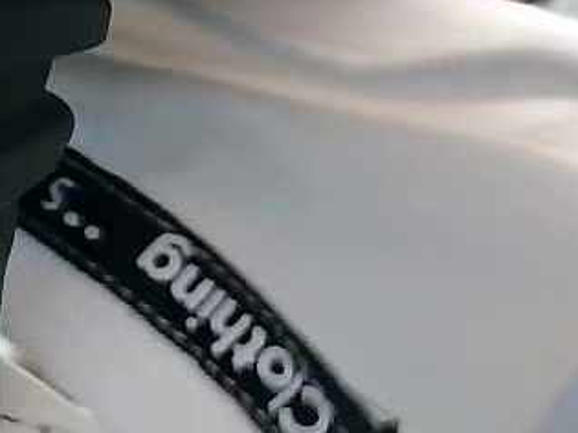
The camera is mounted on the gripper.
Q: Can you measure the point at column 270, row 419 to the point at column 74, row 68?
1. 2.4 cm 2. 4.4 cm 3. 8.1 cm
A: 3
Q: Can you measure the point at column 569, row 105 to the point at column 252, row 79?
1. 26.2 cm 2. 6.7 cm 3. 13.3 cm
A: 2
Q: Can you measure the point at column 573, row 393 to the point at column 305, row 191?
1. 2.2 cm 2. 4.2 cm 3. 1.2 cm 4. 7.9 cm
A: 4
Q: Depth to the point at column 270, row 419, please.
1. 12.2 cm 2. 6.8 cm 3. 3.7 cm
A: 1
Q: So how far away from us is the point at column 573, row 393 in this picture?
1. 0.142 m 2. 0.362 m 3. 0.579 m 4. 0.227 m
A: 1
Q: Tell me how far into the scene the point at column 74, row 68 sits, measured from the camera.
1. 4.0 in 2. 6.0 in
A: 1
